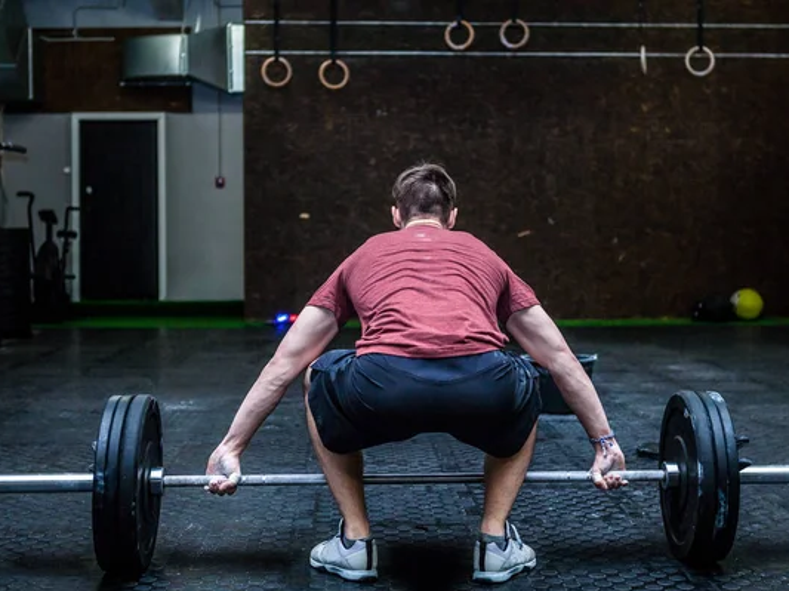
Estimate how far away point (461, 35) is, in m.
7.695
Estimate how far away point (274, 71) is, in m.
7.785
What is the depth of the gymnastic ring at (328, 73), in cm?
780.5
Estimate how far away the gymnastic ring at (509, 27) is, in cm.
775.8
